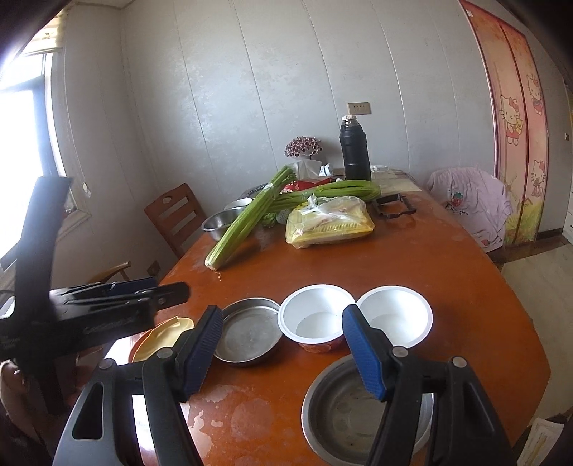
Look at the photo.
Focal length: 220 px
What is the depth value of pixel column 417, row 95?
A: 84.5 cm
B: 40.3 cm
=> A
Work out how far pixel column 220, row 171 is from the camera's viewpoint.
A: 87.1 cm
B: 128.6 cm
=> B
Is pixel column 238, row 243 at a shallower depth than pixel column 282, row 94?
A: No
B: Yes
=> B
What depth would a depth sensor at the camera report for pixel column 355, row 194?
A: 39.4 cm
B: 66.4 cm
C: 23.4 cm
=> B
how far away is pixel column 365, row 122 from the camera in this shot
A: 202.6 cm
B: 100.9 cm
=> B
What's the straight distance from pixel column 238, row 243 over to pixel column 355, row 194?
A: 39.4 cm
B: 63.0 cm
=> A
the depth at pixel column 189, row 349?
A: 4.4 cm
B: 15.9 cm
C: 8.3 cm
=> C
